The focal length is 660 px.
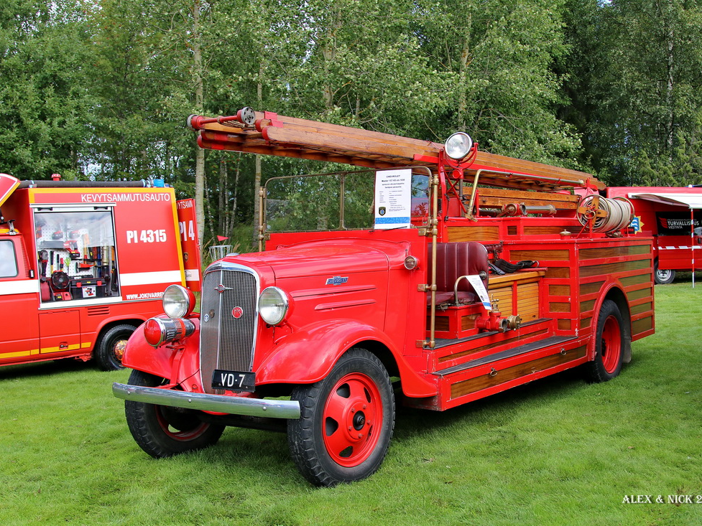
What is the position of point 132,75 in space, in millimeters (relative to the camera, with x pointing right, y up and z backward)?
(-7167, 6154, -21622)

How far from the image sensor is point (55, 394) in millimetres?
7371

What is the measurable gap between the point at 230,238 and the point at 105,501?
17.4 metres

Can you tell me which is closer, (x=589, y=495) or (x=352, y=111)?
(x=589, y=495)

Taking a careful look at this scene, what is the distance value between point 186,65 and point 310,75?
4255mm

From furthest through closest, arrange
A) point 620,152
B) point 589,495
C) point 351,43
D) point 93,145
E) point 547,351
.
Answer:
point 620,152, point 93,145, point 351,43, point 547,351, point 589,495

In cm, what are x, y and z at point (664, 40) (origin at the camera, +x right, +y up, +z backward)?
(1176, 836, -2456)

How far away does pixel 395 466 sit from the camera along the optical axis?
459 centimetres

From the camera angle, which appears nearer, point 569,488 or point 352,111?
point 569,488

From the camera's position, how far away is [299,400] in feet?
13.3

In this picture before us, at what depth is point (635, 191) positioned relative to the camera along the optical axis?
57.9ft

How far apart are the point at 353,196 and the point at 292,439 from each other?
237 centimetres

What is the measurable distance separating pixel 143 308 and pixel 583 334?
579 cm

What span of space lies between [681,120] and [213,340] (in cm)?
2505

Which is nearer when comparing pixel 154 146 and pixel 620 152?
pixel 154 146

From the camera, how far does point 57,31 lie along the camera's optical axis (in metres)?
20.0

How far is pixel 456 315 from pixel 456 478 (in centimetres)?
157

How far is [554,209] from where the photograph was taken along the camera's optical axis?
786cm

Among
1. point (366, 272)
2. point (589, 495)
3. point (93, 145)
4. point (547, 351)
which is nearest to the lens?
point (589, 495)

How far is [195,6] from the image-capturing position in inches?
702

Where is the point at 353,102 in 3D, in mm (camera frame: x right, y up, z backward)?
(77, 4286, -17500)

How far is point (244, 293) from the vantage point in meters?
4.41

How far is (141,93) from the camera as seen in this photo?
22.0 m
